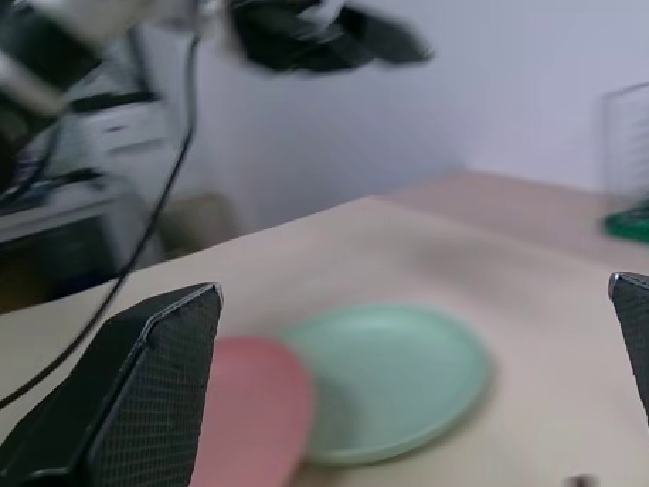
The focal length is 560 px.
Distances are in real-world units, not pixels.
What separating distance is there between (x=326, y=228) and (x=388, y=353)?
1.208 ft

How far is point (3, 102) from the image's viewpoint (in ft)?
1.217

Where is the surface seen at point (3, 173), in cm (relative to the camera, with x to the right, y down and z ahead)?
(-20.9, -4.6, 38.2)

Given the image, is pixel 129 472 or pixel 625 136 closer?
pixel 129 472

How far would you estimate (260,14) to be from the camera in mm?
363

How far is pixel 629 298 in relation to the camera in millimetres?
93

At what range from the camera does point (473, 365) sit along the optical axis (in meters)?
0.412

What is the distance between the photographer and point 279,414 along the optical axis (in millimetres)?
377

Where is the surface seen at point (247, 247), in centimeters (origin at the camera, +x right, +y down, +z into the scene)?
(-10.7, 0.5, 80.0)

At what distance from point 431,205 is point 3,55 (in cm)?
58.0

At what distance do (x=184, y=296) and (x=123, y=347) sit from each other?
0.055ft

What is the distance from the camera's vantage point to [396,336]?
1.584 ft

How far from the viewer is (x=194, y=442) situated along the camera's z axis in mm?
86

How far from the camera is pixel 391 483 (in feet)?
1.103

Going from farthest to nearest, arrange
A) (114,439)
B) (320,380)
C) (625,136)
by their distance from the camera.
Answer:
1. (625,136)
2. (320,380)
3. (114,439)

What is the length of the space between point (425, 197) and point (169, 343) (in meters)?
0.798

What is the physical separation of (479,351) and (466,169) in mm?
569

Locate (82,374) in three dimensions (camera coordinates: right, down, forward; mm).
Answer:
(-28, 15, 68)

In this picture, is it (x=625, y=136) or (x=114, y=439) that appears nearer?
(x=114, y=439)

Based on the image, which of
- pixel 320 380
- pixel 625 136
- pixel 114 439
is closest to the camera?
pixel 114 439

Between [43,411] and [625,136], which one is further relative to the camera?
[625,136]

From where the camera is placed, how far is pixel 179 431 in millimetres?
79

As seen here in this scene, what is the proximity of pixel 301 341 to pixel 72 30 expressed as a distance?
11.45 inches
